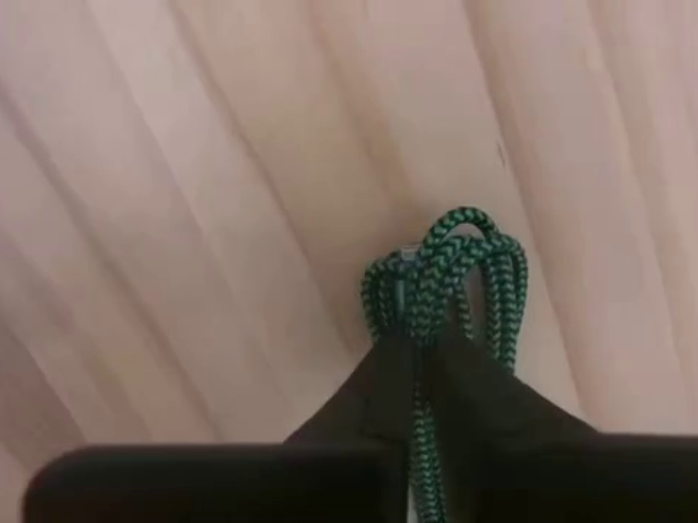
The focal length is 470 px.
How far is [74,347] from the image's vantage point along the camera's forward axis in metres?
0.108

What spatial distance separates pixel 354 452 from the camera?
35 millimetres

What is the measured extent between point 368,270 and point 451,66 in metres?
0.048

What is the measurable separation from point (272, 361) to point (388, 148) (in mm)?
56

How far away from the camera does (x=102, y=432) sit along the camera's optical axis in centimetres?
11.3

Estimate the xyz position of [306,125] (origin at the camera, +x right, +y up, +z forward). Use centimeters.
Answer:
(-0.9, 2.9, 10.1)

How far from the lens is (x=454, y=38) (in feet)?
0.328

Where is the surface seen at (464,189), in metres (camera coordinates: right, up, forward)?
(0.027, 0.017, 0.108)

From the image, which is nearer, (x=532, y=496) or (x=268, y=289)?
(x=532, y=496)

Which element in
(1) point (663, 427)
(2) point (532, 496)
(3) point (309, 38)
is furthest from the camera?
(1) point (663, 427)

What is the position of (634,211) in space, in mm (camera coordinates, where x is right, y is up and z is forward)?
(71, 13, 113)

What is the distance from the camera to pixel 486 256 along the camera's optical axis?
0.344 feet

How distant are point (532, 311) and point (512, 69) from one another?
58 millimetres

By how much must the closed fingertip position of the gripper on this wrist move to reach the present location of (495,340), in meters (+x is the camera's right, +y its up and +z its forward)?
(0.019, 0.000, 0.002)

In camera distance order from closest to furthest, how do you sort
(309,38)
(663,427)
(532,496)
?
(532,496) → (309,38) → (663,427)

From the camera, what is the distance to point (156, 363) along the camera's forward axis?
110 mm

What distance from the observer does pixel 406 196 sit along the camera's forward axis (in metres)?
0.107

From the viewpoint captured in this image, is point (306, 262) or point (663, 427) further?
point (663, 427)

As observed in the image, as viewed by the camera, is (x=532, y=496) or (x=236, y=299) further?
(x=236, y=299)

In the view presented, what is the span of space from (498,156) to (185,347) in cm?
8.5

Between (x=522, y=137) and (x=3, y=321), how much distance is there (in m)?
0.122

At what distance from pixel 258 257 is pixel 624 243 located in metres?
0.090

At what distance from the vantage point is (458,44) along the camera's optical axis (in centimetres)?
10.0

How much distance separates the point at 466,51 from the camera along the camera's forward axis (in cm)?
10.1

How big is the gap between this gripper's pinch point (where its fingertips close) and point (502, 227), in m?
0.034

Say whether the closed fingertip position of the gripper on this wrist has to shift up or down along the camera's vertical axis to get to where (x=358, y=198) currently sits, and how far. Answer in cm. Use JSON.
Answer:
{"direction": "up", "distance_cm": 3.4}

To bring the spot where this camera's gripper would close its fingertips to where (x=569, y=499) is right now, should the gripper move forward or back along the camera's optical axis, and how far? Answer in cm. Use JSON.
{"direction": "back", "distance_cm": 6.5}
